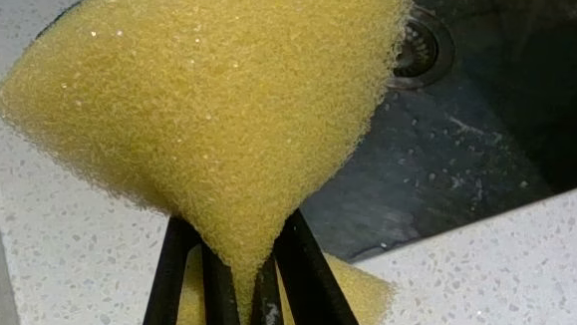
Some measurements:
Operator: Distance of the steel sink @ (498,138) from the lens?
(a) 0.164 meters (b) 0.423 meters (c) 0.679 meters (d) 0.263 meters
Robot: (c)
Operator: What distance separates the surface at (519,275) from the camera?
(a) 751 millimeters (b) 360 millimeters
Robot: (b)
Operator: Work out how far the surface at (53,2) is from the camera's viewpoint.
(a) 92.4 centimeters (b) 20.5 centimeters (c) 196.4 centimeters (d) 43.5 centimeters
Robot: (d)
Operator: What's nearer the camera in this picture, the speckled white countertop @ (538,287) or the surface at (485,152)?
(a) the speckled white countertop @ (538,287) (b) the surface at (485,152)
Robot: (a)
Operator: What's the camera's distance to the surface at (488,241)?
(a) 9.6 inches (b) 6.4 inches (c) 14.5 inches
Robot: (c)
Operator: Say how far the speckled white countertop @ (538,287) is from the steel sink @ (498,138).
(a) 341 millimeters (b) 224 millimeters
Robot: (a)
